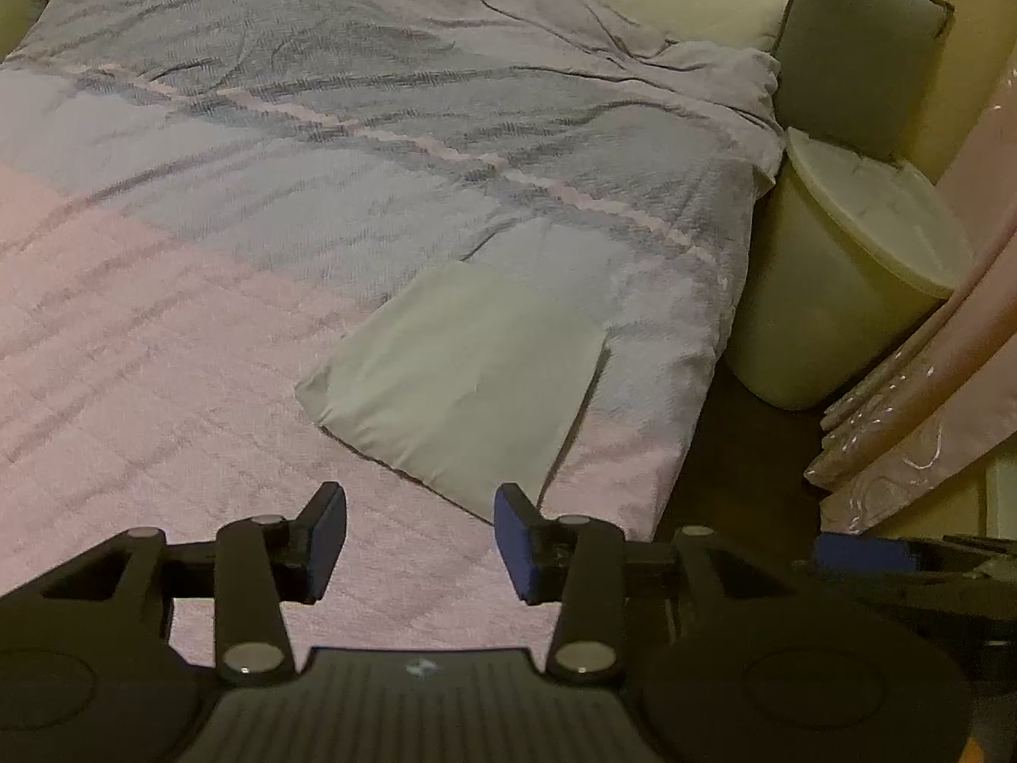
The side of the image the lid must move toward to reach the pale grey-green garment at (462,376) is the left.
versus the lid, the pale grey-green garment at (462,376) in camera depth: closer
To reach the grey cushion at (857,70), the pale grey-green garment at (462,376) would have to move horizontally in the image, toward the right.
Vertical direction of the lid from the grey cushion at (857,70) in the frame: down
